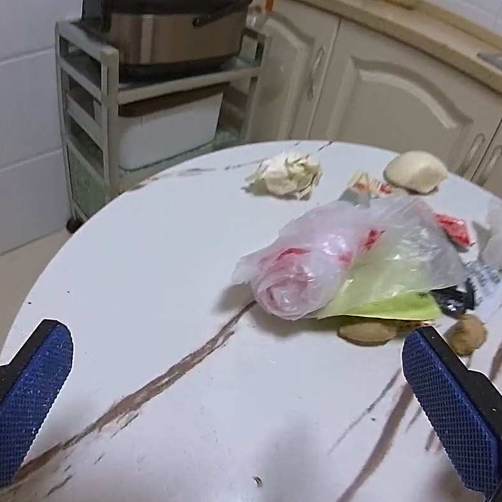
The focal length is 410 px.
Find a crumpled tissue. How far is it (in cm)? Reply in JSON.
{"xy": [286, 174], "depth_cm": 37.8}
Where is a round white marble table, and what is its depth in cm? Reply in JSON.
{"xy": [172, 405], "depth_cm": 21.8}
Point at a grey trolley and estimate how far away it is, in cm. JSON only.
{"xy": [108, 127], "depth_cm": 83.6}
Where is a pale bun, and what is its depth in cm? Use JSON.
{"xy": [416, 171], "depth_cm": 42.4}
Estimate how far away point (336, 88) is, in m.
0.953
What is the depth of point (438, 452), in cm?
20.7
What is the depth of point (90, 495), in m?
0.168
